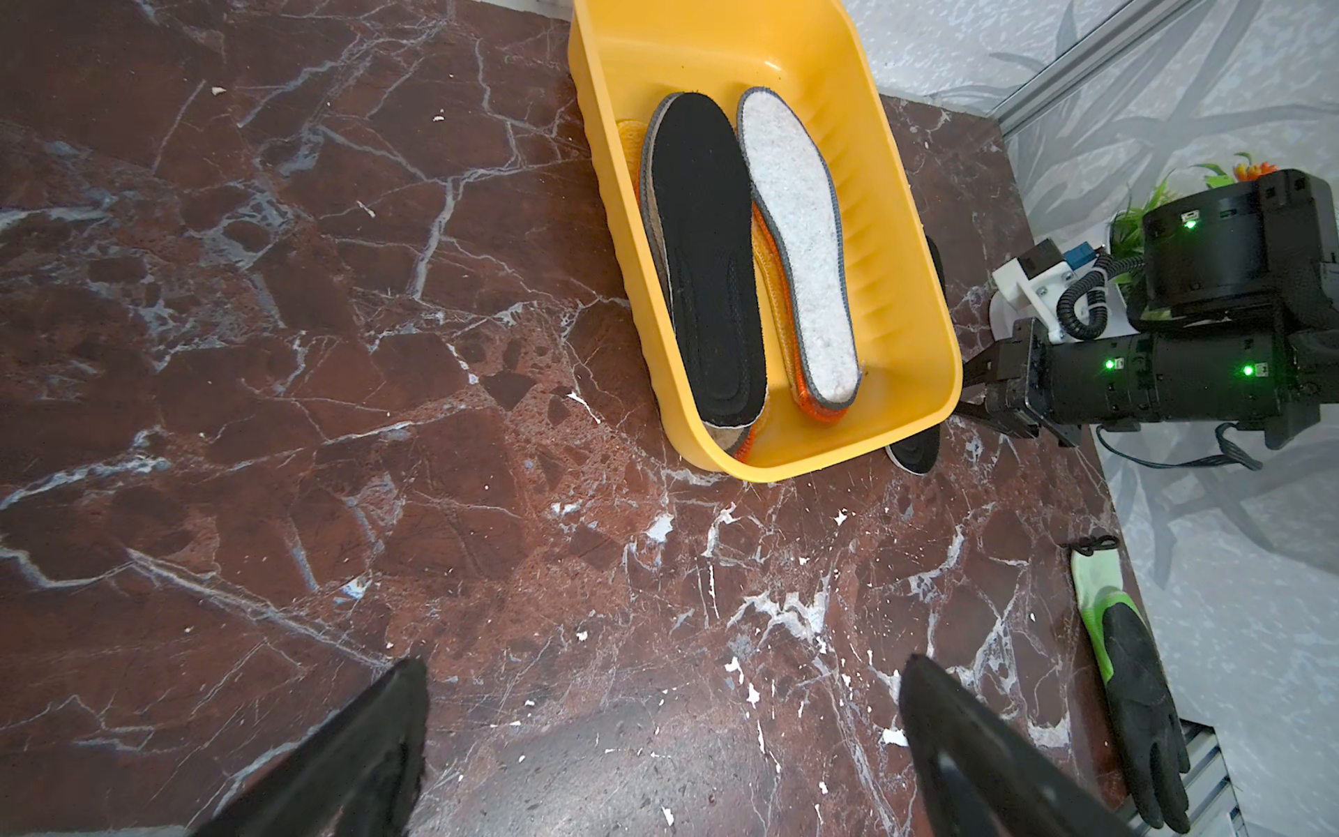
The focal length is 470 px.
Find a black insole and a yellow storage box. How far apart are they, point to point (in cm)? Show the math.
Black insole: at (699, 176), depth ≈ 33.8 cm
Yellow storage box: at (644, 50), depth ≈ 37.7 cm
Difference across the image ≈ 12.1 cm
Depth difference = 37.7 - 33.8 = 3.9 cm
Straight-line distance = sqrt(difference across the image^2 + depth difference^2) = sqrt(12.1^2 + 3.9^2) = 12.7 cm
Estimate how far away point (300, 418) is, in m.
0.246
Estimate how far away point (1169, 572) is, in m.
0.548
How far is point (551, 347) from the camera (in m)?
0.308
